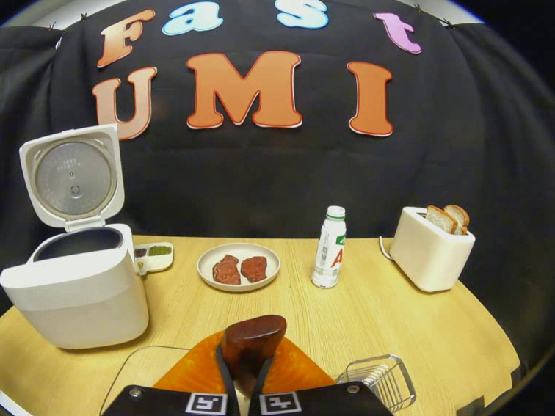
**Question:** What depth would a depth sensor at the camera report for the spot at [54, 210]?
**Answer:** 13.7 inches

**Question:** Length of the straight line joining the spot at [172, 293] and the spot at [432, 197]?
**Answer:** 35.0 inches

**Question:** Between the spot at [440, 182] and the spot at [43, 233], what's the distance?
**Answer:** 63.1 inches

